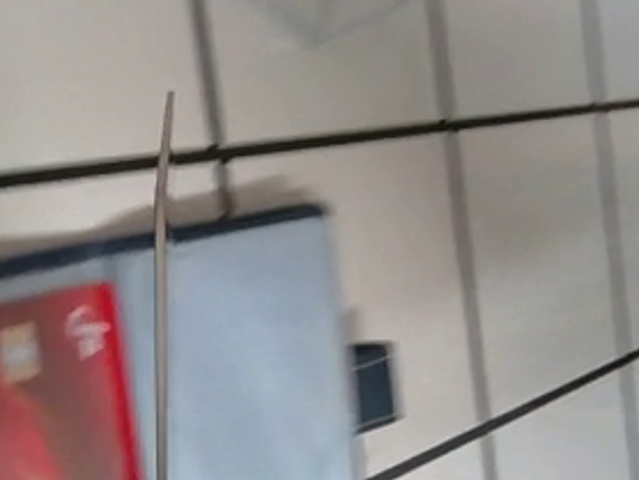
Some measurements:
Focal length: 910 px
1. What depth would a depth sensor at the camera report for the point at <295, 256>? In inches, please. Return JSON.
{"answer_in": 9.0}
2. how far away is the red card seen at <5, 465> from the camera in this shot
In inches, please. Return JSON.
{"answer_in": 6.6}
3. Which is farther out, the point at <322, 74> or the point at <134, 58>? Return JSON.
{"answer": "point at <322, 74>"}
4. I'd like to know the distance between the red card seen at <5, 465> and the point at <437, 207>. In inches, please. Return JSON.
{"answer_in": 6.8}
5. Which would the camera see as farther away: the point at <106, 115> or the point at <437, 207>? Return JSON.
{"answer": "point at <437, 207>"}
6. What depth does the camera see the point at <412, 267> at? In inches, please. Return JSON.
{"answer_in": 11.3}
7. Less than 5 in from the camera: is that where the point at <81, 297> is? Return JSON.
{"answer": false}
